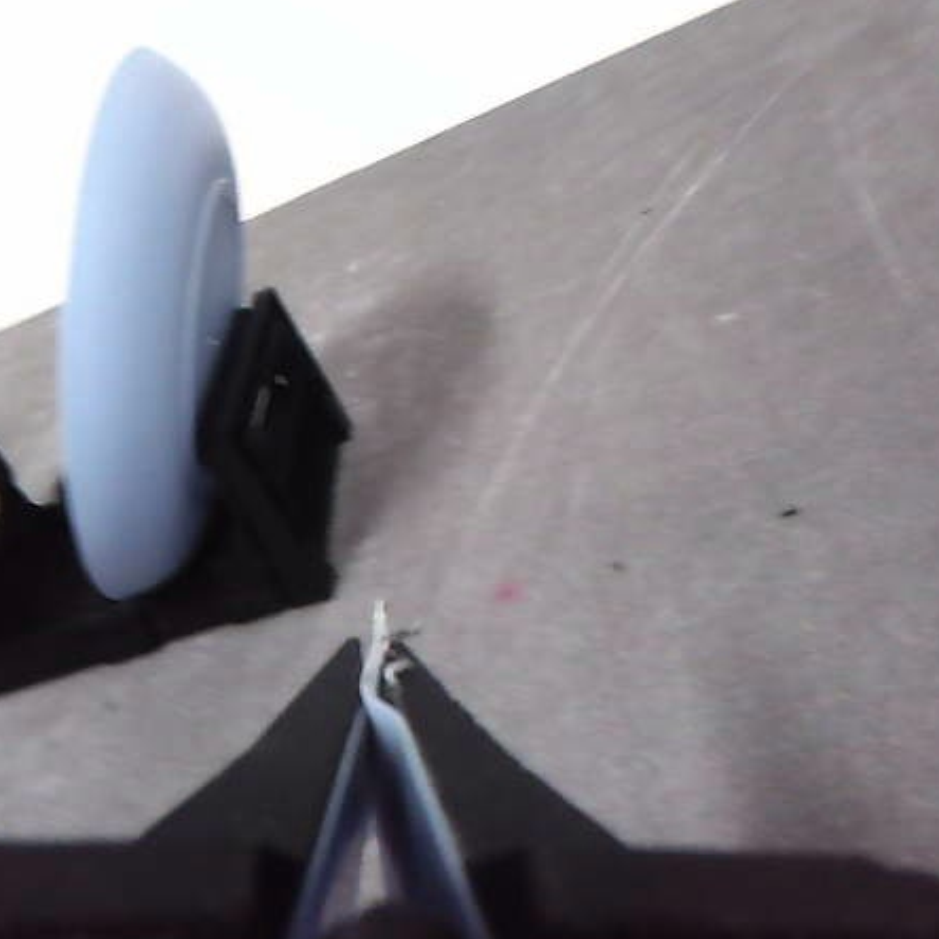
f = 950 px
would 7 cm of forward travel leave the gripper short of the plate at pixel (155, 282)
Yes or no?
Yes.
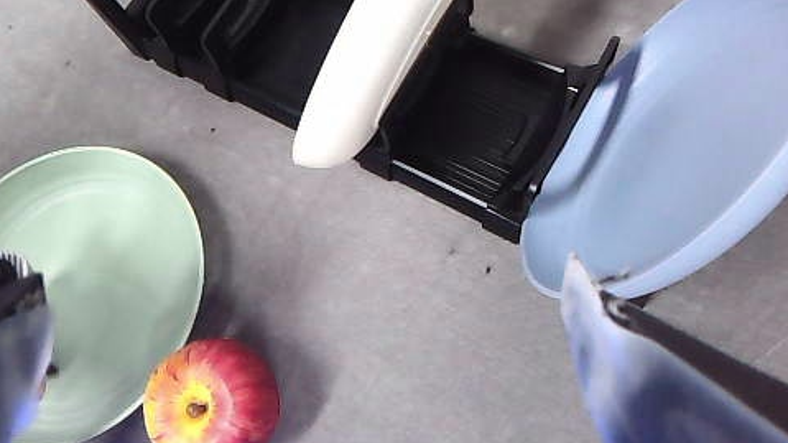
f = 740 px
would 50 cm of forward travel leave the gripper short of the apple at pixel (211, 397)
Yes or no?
No.
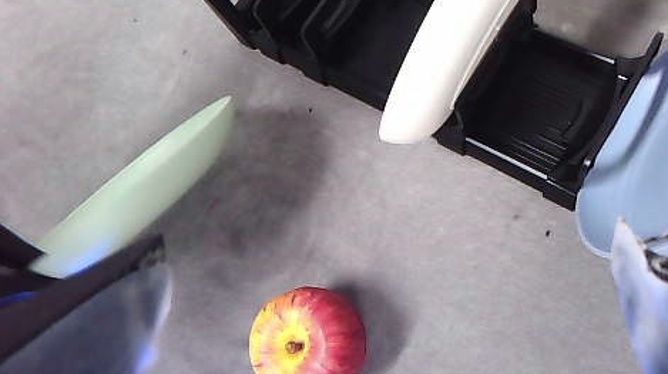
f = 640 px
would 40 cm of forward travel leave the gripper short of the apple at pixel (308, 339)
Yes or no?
No.
